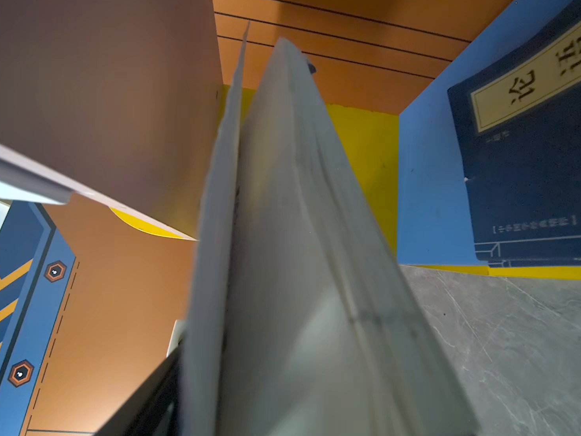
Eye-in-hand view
How much up or down, in tool terms, separates the jaws' aim from the yellow label? (in centimeters)
Answer: 9.2 centimetres up.
Tool tip moves 17 centimetres along its heading. Still short of the yellow label afterwards?
Answer: No.
In which direction and by how much should the end effector translate sideways to align with the yellow label? (in centimeters)
Answer: 16.2 centimetres to the right.
